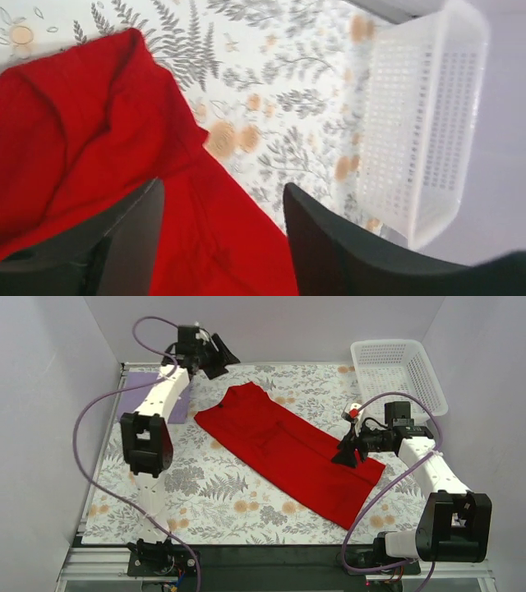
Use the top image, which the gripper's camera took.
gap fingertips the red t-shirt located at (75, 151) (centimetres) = 14.1
